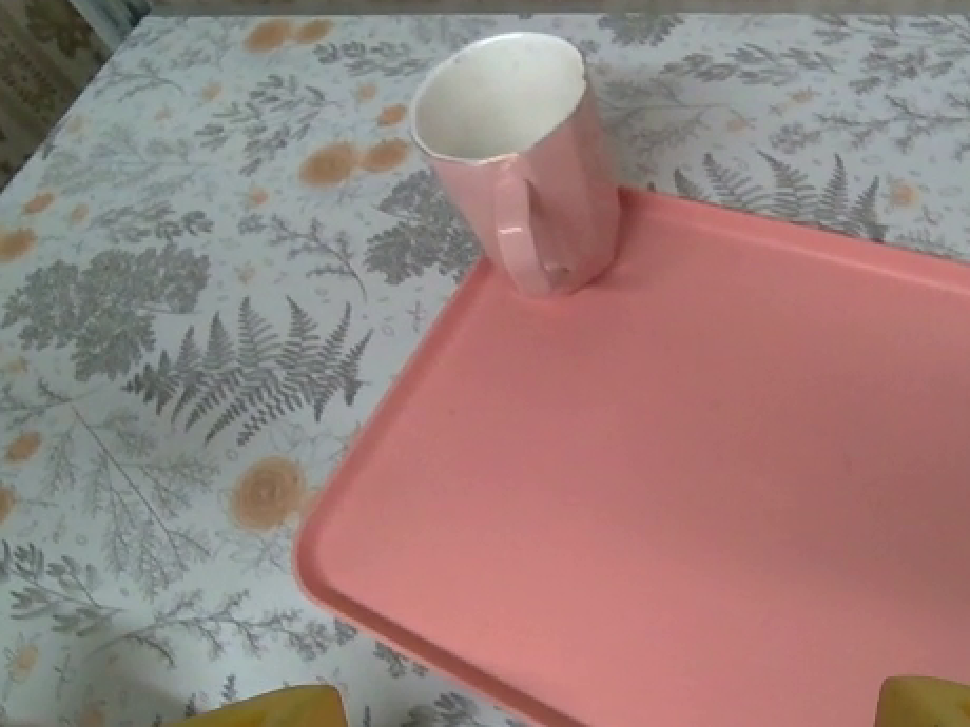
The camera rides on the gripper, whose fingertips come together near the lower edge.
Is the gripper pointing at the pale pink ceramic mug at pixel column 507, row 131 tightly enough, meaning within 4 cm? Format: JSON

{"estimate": false}

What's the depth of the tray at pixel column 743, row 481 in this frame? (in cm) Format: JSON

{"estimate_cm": 36.6}

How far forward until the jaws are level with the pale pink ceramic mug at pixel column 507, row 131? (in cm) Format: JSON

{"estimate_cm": 35.2}

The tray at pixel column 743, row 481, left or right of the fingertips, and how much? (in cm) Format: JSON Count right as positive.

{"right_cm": 6.4}

